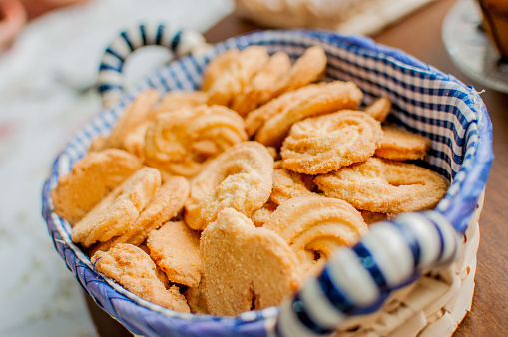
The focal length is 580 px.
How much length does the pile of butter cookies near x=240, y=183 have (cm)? It comes to about 16.7 cm.
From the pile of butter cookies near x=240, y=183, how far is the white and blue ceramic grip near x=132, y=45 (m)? It's about 0.162 m.
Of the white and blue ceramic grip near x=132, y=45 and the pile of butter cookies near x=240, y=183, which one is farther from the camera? the white and blue ceramic grip
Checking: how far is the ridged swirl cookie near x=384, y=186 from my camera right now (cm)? 24.9 cm or so.
